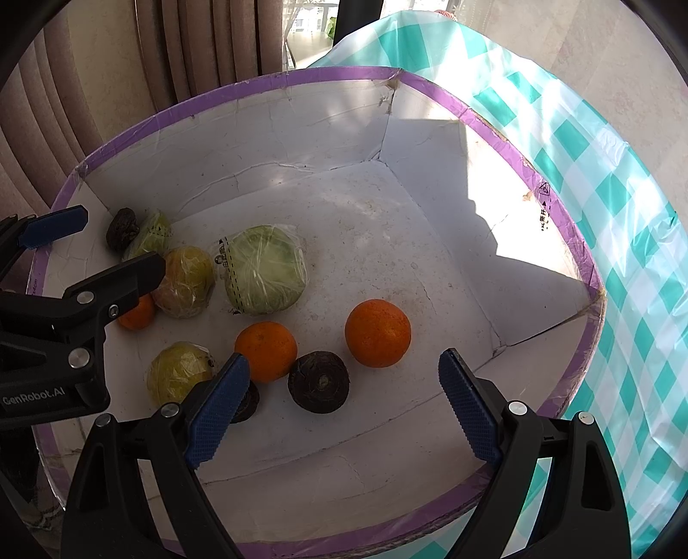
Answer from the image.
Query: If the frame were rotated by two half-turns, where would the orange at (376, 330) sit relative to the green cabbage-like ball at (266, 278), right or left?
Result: right
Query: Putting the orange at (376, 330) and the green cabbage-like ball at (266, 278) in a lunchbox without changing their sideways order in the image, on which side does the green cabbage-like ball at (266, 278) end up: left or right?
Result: left
